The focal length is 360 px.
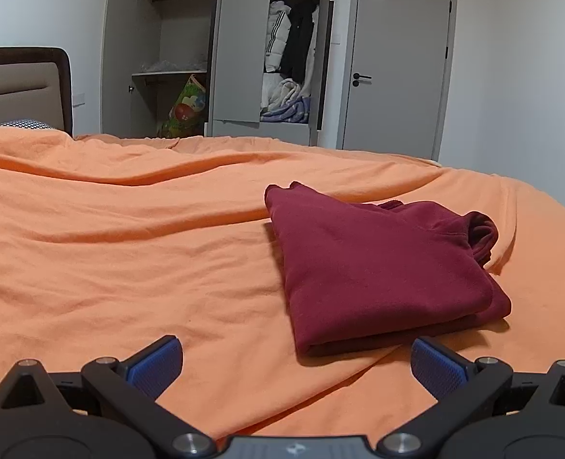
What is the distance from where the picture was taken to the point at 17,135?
61.7 centimetres

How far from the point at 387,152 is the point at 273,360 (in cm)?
303.8

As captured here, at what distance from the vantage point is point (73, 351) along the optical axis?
207 mm

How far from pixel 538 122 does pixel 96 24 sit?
334.0cm

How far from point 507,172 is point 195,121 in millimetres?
2636

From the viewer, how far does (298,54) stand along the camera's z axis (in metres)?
2.841

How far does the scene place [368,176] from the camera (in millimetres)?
797

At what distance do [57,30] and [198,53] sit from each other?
1.664 metres

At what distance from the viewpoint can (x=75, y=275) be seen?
11.88 inches

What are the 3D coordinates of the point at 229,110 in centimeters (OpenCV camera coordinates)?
(-45.2, -101.2, 293.9)

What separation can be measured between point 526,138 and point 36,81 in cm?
316.8

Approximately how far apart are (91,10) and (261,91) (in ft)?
5.253

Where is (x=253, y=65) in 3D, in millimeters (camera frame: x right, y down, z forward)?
(-248, -1367, 2792)

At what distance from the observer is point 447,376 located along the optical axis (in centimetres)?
10.3

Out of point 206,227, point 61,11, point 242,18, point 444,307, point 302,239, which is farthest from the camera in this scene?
point 242,18

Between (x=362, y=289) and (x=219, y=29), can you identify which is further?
(x=219, y=29)

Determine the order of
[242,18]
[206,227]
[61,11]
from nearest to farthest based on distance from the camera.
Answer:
1. [206,227]
2. [61,11]
3. [242,18]

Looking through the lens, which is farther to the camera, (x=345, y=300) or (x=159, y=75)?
(x=159, y=75)

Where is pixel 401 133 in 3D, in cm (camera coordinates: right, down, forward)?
(102.7, -84.8, 297.3)

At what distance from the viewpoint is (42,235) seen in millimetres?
347

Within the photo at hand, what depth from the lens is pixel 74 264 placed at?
32.5 centimetres

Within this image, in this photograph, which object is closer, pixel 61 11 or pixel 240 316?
pixel 240 316

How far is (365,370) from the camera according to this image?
257mm
